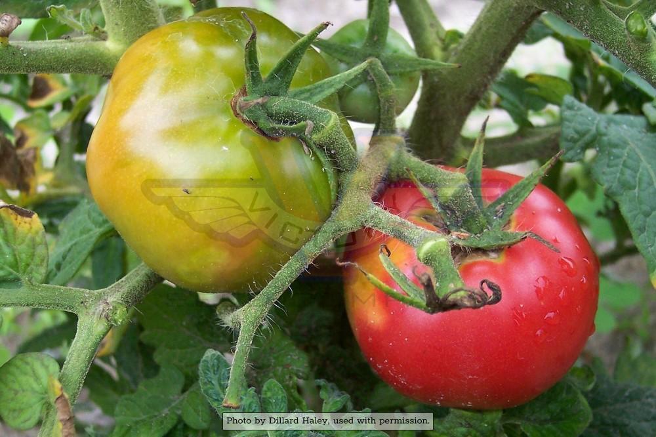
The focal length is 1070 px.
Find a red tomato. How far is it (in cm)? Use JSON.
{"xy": [490, 332], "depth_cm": 32.1}
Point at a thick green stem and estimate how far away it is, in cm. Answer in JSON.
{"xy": [311, 249], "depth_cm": 32.3}
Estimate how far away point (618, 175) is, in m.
0.372
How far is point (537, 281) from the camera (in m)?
0.324
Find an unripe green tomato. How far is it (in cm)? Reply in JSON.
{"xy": [205, 155], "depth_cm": 30.8}
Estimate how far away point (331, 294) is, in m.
0.415
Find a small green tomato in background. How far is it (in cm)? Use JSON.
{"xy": [367, 90], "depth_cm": 36.8}
